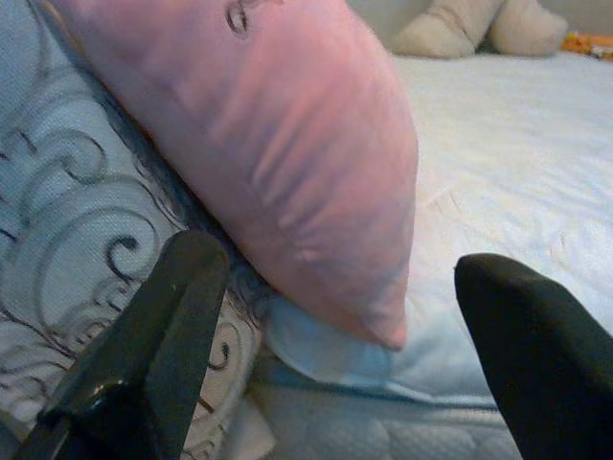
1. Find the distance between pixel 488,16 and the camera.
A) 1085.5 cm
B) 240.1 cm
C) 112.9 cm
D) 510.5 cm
C) 112.9 cm
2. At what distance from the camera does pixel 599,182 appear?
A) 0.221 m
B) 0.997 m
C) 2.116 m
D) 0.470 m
D) 0.470 m
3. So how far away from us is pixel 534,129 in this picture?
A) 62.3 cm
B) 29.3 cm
A) 62.3 cm
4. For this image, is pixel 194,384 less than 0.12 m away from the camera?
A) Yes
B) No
A) Yes
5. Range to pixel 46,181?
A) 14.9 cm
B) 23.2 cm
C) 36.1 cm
A) 14.9 cm
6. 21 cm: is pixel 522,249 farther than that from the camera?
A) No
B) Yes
B) Yes
